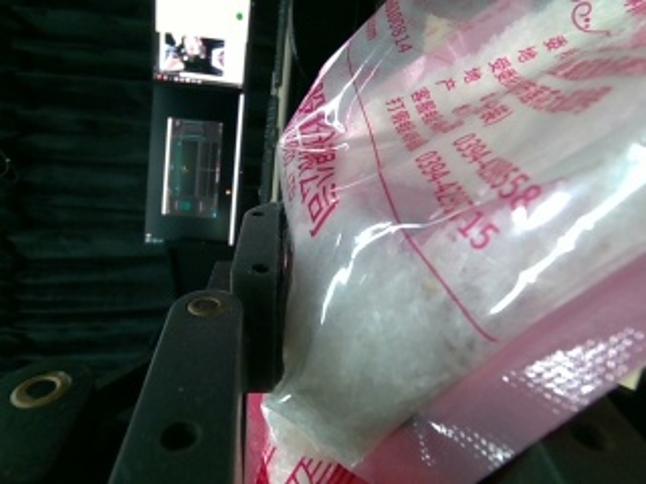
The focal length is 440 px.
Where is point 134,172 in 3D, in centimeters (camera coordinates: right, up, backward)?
(-92.9, 34.2, -210.0)

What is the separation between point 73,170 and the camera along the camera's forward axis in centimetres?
206.4

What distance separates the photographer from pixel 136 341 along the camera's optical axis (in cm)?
221.0

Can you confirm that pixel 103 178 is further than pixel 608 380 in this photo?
Yes

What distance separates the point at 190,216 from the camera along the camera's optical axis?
178.8 centimetres

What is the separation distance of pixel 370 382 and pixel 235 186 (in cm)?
176.9

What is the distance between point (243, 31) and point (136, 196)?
935mm

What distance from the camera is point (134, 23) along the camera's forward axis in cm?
201.1

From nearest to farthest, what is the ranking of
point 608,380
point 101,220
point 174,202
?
1. point 608,380
2. point 174,202
3. point 101,220

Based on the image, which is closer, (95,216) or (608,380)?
(608,380)

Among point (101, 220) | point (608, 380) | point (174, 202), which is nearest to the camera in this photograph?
point (608, 380)

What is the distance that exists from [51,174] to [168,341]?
240.0 centimetres

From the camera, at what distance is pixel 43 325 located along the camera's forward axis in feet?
7.058

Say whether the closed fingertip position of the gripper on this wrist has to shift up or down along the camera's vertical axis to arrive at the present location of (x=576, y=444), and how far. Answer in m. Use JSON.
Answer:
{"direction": "down", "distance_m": 0.023}

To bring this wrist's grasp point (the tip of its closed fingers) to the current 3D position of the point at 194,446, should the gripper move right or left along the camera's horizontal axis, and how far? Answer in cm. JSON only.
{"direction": "left", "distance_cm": 1.8}

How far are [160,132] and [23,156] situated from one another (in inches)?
32.97

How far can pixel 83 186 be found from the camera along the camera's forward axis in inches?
81.96

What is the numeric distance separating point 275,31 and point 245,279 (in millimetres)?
1977

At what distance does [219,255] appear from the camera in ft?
6.013

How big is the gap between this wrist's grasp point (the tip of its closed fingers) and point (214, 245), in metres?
1.774

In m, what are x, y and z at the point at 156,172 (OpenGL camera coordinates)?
(-0.685, 0.286, -1.761)

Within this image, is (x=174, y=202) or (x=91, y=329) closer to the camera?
(x=174, y=202)

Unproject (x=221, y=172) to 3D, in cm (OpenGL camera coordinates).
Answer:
(-42.1, 28.6, -178.1)

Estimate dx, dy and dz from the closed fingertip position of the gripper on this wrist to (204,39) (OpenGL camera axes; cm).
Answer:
(-49.9, 85.1, -169.1)

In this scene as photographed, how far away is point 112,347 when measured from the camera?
2.201 m

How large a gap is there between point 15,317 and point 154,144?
1.241 meters

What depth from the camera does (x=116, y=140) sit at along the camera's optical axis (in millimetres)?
2067
